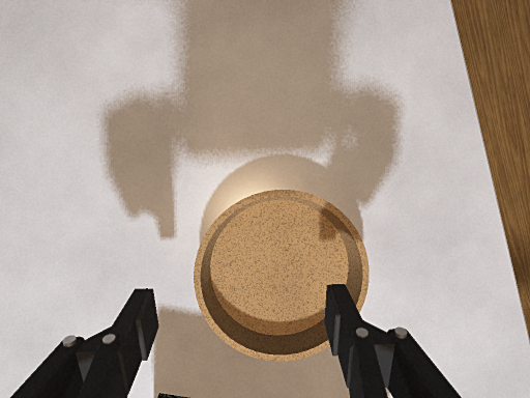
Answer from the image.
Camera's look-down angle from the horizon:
84 degrees
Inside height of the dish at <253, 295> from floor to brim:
16 millimetres
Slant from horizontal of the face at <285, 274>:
0 degrees
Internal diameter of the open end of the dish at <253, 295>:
91 millimetres
